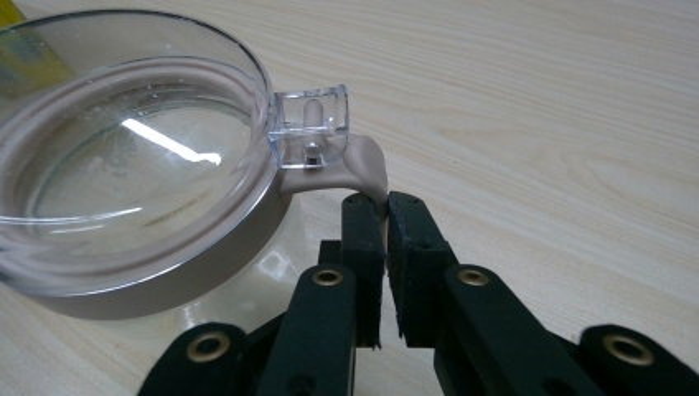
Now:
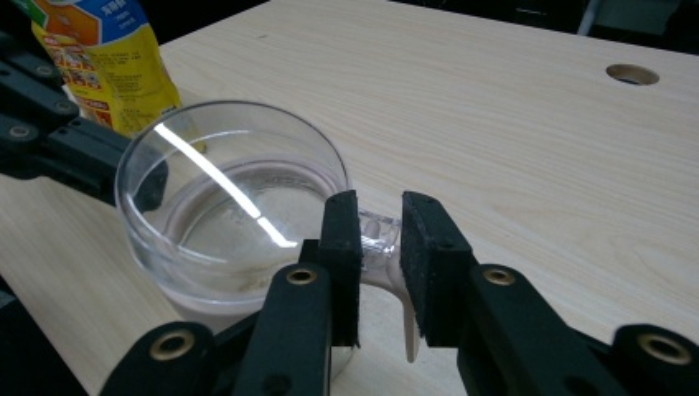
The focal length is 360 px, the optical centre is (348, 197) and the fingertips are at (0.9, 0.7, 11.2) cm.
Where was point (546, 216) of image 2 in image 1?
[496, 137]
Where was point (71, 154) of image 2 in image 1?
out of view
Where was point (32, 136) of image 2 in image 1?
out of view
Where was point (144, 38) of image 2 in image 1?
out of view
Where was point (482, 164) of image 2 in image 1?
[424, 83]
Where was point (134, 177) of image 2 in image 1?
out of view
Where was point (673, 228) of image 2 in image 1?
[622, 139]
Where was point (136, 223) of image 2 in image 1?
out of view
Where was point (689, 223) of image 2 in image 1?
[637, 132]
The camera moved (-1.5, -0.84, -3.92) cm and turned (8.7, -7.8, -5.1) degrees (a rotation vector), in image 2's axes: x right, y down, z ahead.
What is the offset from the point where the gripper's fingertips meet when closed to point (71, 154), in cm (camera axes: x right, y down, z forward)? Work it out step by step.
Same point in image 1: out of view, so can't triangulate
Depth ≈ 12.9 cm
Right of the camera ≈ -10.1 cm
Down from the camera ≈ -1.6 cm
From the fingertips = (right, down, depth) − fingertips = (-10.1, -1.6, 12.9) − (0.9, 0.7, 11.2) = (-11.0, -2.3, 1.7) cm
Between the fingers? no
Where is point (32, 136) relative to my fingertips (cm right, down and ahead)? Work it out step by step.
Same point in image 1: out of view, so can't triangulate
Depth ≈ 12.3 cm
Right of the camera ≈ -11.0 cm
Down from the camera ≈ -2.1 cm
From the fingertips = (right, down, depth) − fingertips = (-11.0, -2.1, 12.3) − (0.9, 0.7, 11.2) = (-11.9, -2.8, 1.1) cm
Between the fingers? no
